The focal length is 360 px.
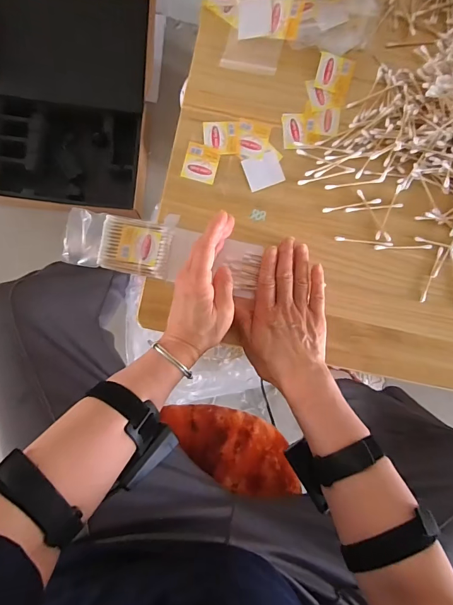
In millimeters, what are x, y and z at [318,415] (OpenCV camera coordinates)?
(92, 112, 357)

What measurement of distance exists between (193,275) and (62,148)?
0.873 metres

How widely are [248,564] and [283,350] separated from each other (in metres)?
0.228

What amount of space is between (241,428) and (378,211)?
0.339m

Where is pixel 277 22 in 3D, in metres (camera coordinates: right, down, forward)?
(0.061, -0.332, 0.426)

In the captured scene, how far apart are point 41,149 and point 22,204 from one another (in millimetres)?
248

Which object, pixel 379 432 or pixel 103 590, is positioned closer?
pixel 103 590

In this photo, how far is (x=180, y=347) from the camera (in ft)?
1.212

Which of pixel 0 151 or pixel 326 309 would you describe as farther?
pixel 0 151

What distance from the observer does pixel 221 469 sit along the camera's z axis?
494 millimetres

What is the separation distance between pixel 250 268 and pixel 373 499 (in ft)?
0.865

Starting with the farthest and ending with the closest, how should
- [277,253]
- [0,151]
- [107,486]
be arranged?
[0,151]
[277,253]
[107,486]

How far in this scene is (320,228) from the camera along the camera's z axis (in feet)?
1.460

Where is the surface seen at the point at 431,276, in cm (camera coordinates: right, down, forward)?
(26.0, -3.3, 45.5)

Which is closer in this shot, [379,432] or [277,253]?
[277,253]

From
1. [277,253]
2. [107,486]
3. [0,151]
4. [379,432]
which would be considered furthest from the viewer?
[0,151]

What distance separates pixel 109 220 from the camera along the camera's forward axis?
413mm

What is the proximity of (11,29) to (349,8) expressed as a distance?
0.956m

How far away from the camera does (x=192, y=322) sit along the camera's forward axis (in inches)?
14.33

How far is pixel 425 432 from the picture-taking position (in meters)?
0.594

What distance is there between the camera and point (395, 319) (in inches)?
17.47

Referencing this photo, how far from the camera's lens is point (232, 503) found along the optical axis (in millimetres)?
434

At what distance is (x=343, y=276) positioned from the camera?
1.455 feet
